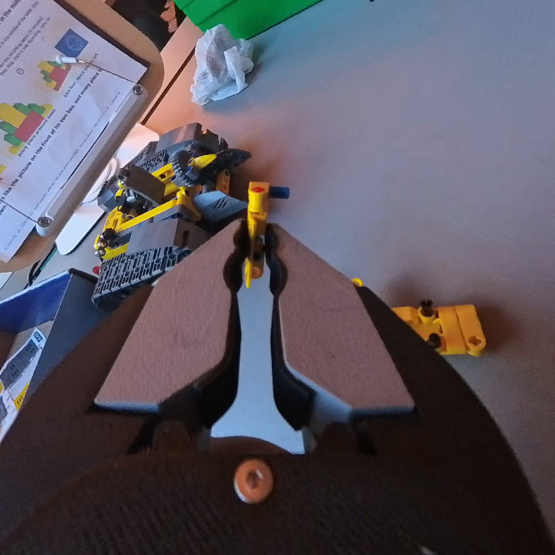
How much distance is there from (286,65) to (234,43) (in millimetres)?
87

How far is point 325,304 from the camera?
9.1 cm

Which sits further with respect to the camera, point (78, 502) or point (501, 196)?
point (501, 196)

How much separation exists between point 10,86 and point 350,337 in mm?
457

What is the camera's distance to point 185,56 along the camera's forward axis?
54.5cm

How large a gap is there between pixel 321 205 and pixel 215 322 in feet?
0.59

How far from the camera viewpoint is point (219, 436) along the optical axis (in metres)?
0.21

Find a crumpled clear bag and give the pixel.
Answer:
[223, 70]

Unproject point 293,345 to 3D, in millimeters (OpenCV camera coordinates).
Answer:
(4, 16, 79)

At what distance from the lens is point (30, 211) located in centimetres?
33.8

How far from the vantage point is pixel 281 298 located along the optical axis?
3.60 inches

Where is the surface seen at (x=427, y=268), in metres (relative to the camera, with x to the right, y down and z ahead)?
(0.082, -0.006, 0.185)

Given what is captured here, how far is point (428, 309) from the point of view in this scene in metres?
0.16

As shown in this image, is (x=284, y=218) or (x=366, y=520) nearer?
(x=366, y=520)

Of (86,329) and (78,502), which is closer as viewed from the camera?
(78,502)

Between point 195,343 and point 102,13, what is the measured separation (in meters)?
0.48

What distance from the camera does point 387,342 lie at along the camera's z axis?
8.1 centimetres

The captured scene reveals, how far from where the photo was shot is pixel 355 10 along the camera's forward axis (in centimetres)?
32.8
